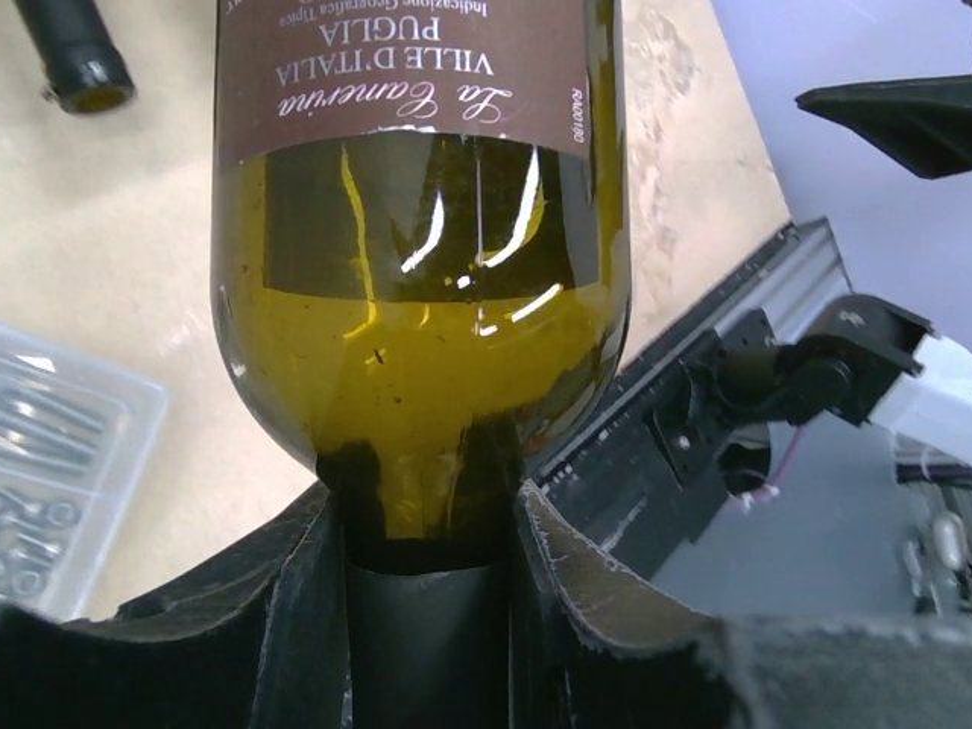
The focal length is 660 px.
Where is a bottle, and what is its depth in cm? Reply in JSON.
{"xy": [422, 269], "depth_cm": 8.8}
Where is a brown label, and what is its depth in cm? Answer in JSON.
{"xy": [337, 67], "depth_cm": 8.7}
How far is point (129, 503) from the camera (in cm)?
29.3
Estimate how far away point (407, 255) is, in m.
0.088
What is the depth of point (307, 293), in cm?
9.1
